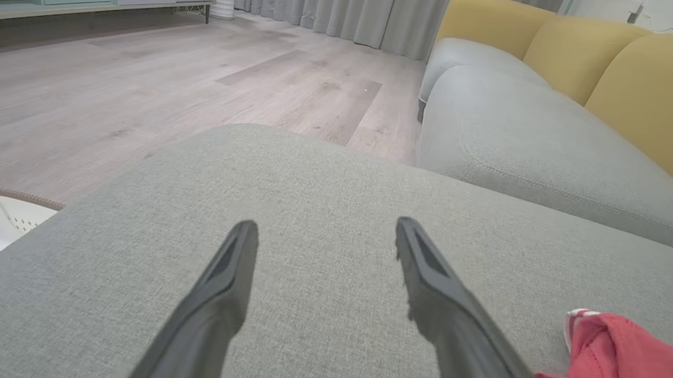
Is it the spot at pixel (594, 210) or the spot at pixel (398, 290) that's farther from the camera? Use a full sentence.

From the camera's viewpoint, the farther of the spot at pixel (594, 210) and the spot at pixel (398, 290) is the spot at pixel (594, 210).

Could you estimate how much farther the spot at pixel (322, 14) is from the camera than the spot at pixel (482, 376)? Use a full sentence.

The front-to-back separation from the spot at pixel (482, 376) back to the spot at pixel (322, 14) is 140.2 inches.

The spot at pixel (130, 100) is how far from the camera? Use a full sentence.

The range from the camera to the spot at pixel (130, 100) is 51.4 inches.

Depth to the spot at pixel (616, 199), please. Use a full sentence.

The camera sees the spot at pixel (616, 199) at a depth of 25.3 inches.

